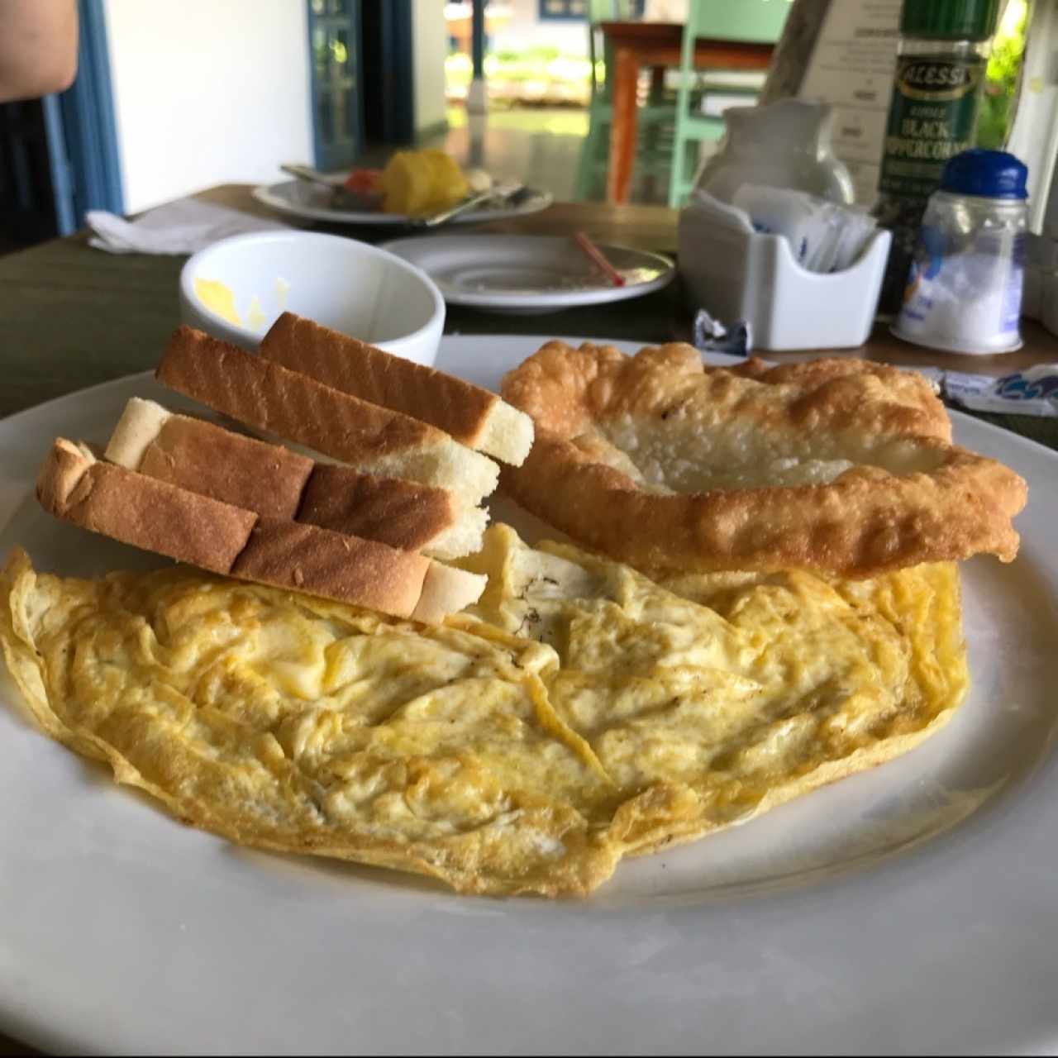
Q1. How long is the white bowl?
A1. 9.0 cm

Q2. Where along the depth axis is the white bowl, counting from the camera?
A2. 53.5 cm

